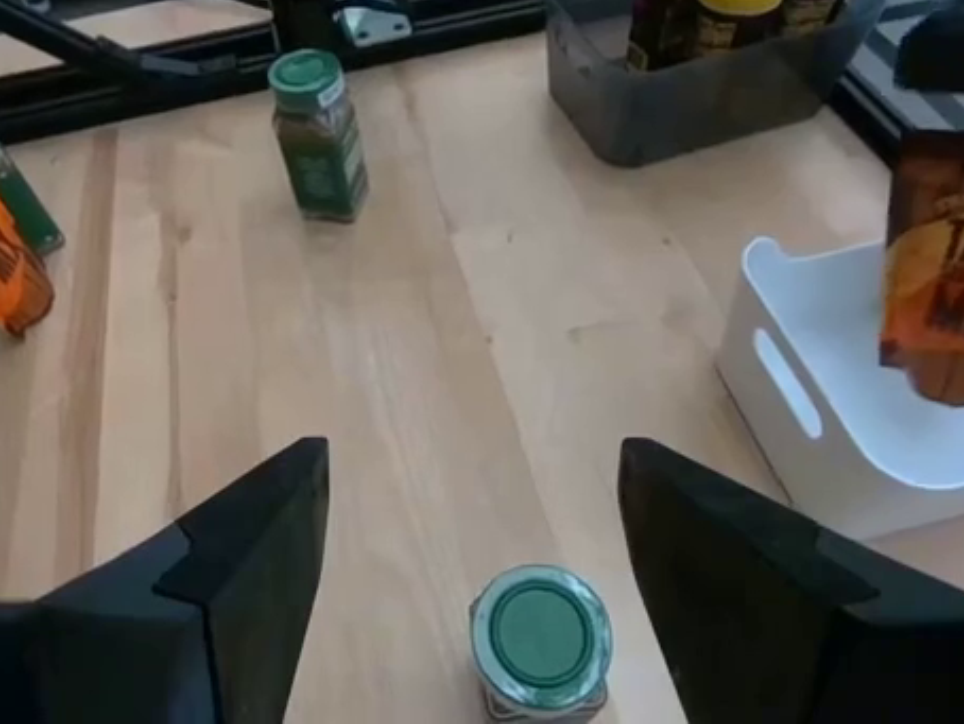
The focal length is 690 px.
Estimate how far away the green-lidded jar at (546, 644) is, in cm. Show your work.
True span ≈ 4.5 cm
Opposite edges: (470, 644), (612, 644)
Span in pixels = 612 − 470 = 142 px
Depth = focal length × true span / span in pixels = 690 × 4.5 / 142 = 21.9 cm
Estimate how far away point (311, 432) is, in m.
0.39
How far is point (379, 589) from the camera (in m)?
0.34
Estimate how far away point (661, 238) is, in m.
0.45
